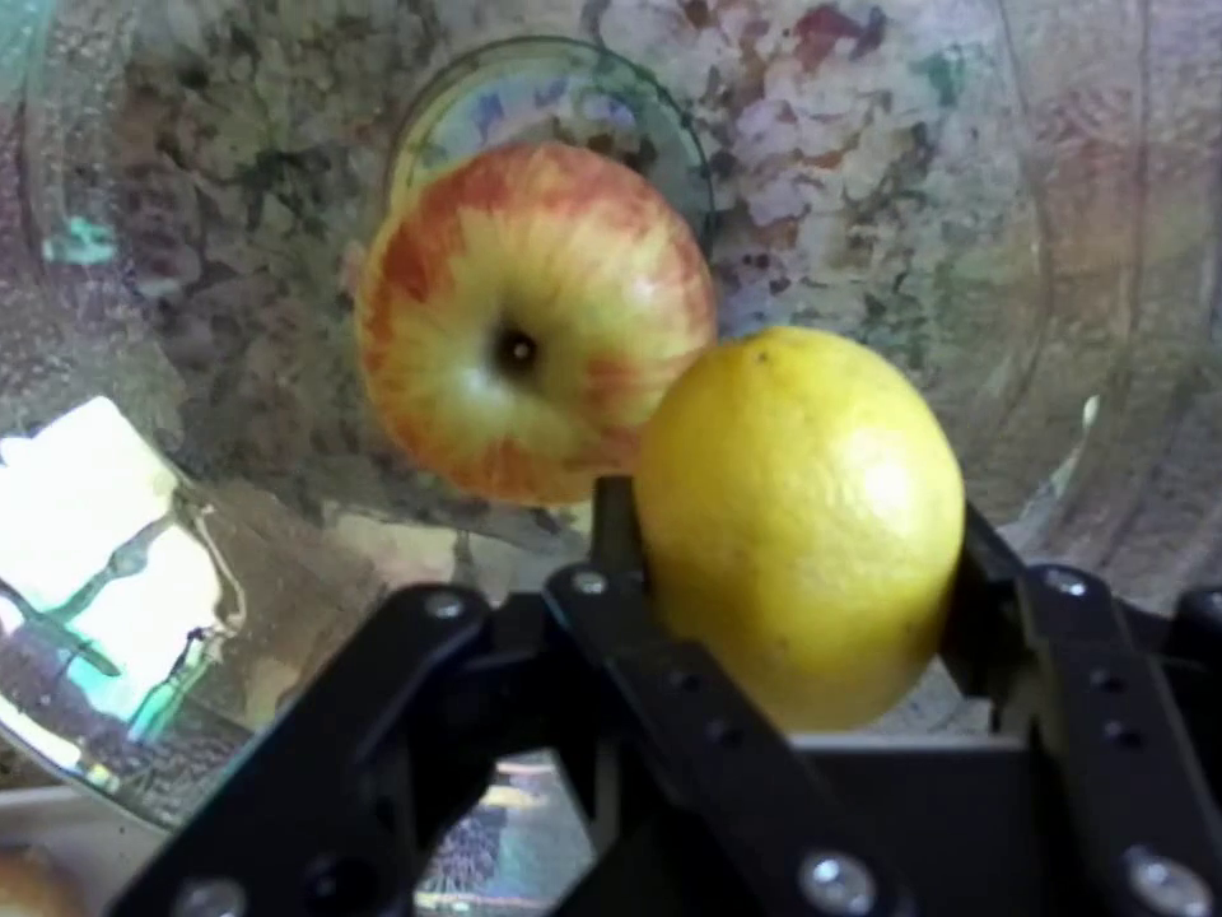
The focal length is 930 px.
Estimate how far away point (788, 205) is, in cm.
24.4
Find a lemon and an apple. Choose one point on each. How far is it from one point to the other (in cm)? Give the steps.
Lemon: at (796, 473), depth ≈ 13.7 cm
Apple: at (535, 288), depth ≈ 18.8 cm
Difference in the image plane ≈ 5.6 cm
Depth difference = 18.8 - 13.7 = 5.1 cm
Straight-line distance = √(difference in the image plane² + depth difference²) = √(5.6² + 5.1²) = 7.6 cm
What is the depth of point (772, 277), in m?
0.25
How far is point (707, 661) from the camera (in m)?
0.10
